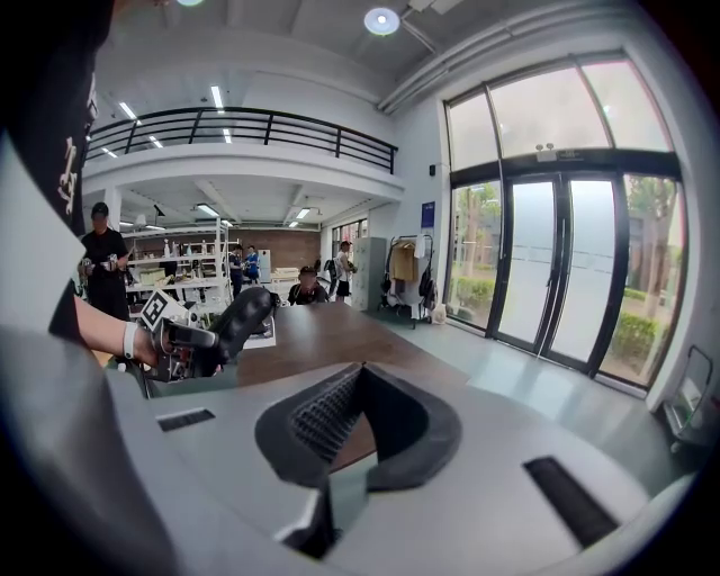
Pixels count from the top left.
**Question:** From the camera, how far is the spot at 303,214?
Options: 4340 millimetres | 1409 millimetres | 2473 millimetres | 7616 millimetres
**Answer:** 4340 millimetres

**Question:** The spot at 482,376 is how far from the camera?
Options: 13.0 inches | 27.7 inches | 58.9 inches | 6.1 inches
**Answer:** 58.9 inches

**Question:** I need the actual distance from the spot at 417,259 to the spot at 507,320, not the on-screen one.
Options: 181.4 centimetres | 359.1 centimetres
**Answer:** 181.4 centimetres

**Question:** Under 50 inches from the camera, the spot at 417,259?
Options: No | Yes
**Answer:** No

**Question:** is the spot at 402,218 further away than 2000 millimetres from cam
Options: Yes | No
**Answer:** Yes

